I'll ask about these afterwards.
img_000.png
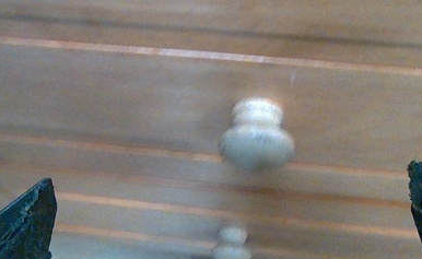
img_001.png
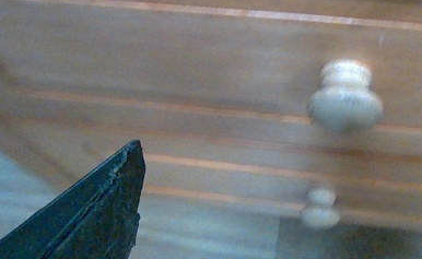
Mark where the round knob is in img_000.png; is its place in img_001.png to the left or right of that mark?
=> Right
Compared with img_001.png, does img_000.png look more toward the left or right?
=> Right
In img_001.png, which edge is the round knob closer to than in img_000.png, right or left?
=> Right
